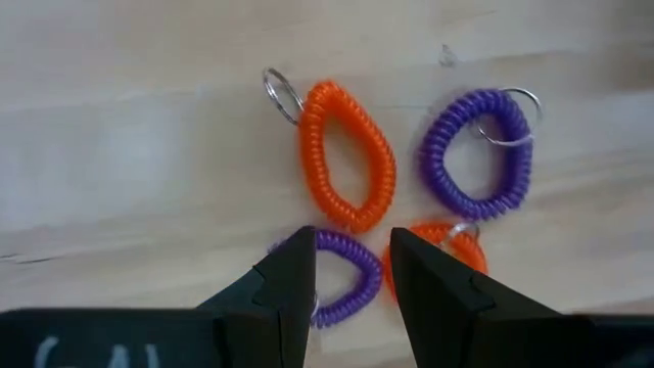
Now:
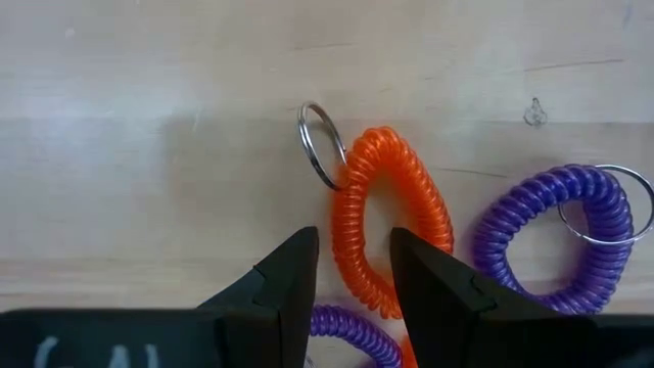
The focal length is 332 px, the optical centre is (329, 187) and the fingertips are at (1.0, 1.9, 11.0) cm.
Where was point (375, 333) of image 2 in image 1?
[356, 247]
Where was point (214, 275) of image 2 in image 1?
[220, 219]
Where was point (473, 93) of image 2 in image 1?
[397, 46]
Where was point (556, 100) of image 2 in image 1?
[459, 46]
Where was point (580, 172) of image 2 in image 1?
[484, 93]
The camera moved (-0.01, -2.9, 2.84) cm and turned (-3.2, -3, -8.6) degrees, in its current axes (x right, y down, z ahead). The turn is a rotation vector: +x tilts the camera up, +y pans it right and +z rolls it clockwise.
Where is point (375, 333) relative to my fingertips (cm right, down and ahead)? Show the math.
Match in image 1: (356, 247)
Lens distortion: small
Without the rotation = (356, 247) rotated by (3.2, 3, 8.6) degrees = (365, 233)
Parallax in y = 233 - 333 = -100 px
Pixels from centre = 233 - 187 = 46 px
Depth = (focal length × move down - pixels from centre × move ahead) / parallax = (332 × (-2.9) - 46 × 2.84) / (-100) = (-962.8 - 130.64) / (-100) = -1093.44 / (-100) = 10.9 cm
Right of the camera = (x - centre x) × depth / focal length = (375 - 329) × 10.9 / 332 = 1.5 cm
Down from the camera = (y - centre y) × depth / focal length = (333 - 187) × 10.9 / 332 = 4.8 cm
From the fingertips = (right, down, depth) - fingertips = (1.5, 4.8, 10.9) - (1.0, 1.9, 11.0) = (0.5, 2.9, -0.1) cm
Is that point where the fingertips would close? no
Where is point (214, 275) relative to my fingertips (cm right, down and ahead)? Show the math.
Match in image 1: (220, 219)
Lens distortion: small
Without the rotation = (220, 219) rotated by (3.2, 3, 8.6) degrees = (237, 185)
Parallax in y = 185 - 275 = -90 px
Pixels from centre = 185 - 187 = -2 px
Depth = (focal length × move down - pixels from centre × move ahead) / parallax = (332 × (-2.9) - (-2) × 2.84) / (-90) = (-962.8 - (-5.68)) / (-90) = -957.12 / (-90) = 10.6 cm
Right of the camera = (x - centre x) × depth / focal length = (214 - 329) × 10.6 / 332 = -3.7 cm
Down from the camera = (y - centre y) × depth / focal length = (275 - 187) × 10.6 / 332 = 2.8 cm
From the fingertips = (right, down, depth) - fingertips = (-3.7, 2.8, 10.6) - (1.0, 1.9, 11.0) = (-4.7, 0.9, -0.4) cm
Is that point where the fingertips would close? maybe
